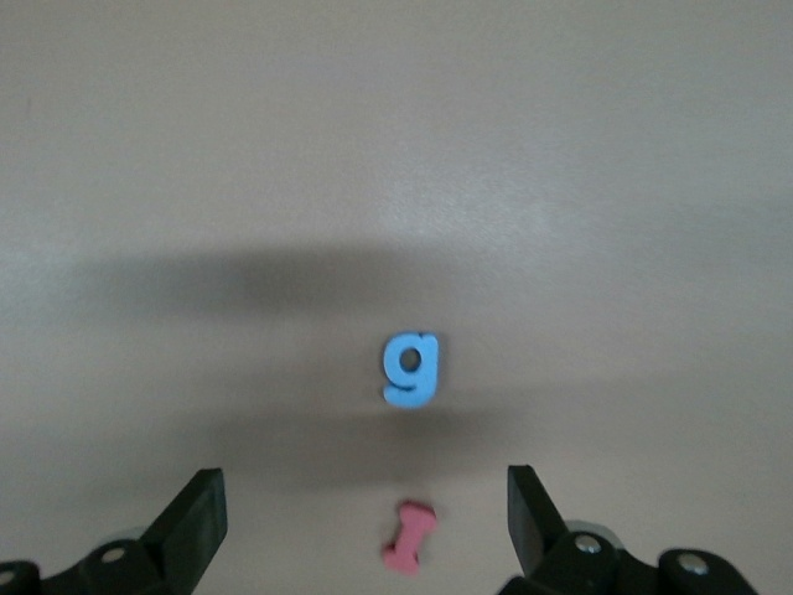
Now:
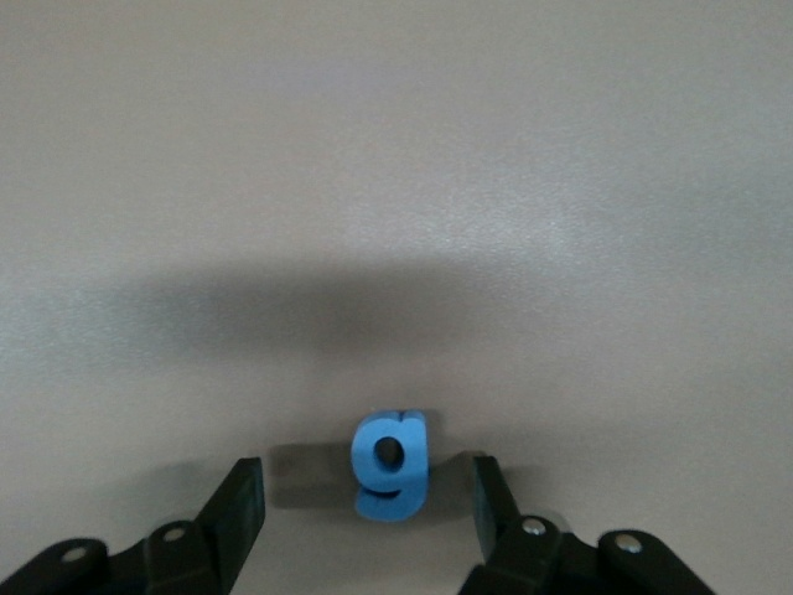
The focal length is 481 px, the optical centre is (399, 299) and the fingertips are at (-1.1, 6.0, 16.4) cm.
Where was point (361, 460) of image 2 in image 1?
[390, 361]
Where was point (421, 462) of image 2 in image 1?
[433, 368]
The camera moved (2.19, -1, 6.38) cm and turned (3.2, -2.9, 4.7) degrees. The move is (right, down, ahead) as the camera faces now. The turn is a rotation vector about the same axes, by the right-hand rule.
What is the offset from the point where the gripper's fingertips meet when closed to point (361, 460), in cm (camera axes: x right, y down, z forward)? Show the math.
In image 1: (390, 361)
Lens distortion: small
Corrected for the turn = (390, 361) rotated by (-3.2, 2.9, -4.7) degrees = (421, 388)
Shift in y = 388 - 460 = -72 px
Pixels from centre = 388 - 299 = 89 px
Depth = (focal length * move down - pixels from centre * move ahead) / shift = (481 * (-1) - 89 * 6.38) / (-72) = (-481 - 567.82) / (-72) = -1048.82 / (-72) = 14.6 cm
Right of the camera = (x - centre x) * depth / focal length = (361 - 399) * 14.6 / 481 = -1.2 cm
Down from the camera = (y - centre y) * depth / focal length = (460 - 299) * 14.6 / 481 = 4.9 cm
From the fingertips = (right, down, depth) - fingertips = (-1.2, 4.9, 14.6) - (-1.1, 6.0, 16.4) = (-0.1, -1.1, -1.8) cm
Between the fingers? maybe
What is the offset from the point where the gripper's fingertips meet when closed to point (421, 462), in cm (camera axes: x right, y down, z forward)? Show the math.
In image 1: (433, 368)
Lens distortion: small
Corrected for the turn = (433, 368) rotated by (-3.2, 2.9, -4.7) degrees = (465, 392)
Shift in y = 392 - 462 = -70 px
Pixels from centre = 392 - 299 = 93 px
Depth = (focal length * move down - pixels from centre * move ahead) / shift = (481 * (-1) - 93 * 6.38) / (-70) = (-481 - 593.34) / (-70) = -1074.34 / (-70) = 15.3 cm
Right of the camera = (x - centre x) * depth / focal length = (421 - 399) * 15.3 / 481 = 0.7 cm
Down from the camera = (y - centre y) * depth / focal length = (462 - 299) * 15.3 / 481 = 5.2 cm
From the fingertips = (right, down, depth) - fingertips = (0.7, 5.2, 15.3) - (-1.1, 6.0, 16.4) = (1.8, -0.8, -1.1) cm
Between the fingers? yes
